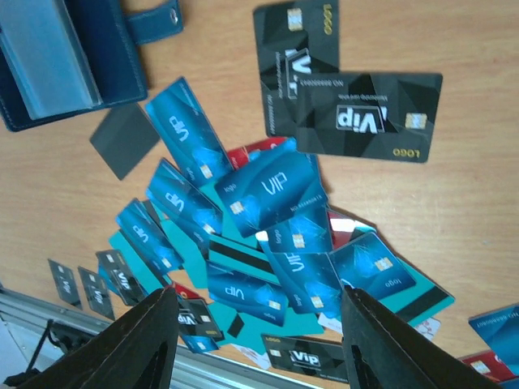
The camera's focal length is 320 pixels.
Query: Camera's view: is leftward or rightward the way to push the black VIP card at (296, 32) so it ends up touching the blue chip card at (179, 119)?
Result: leftward
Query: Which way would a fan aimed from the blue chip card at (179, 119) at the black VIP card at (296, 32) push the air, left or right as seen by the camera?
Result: right
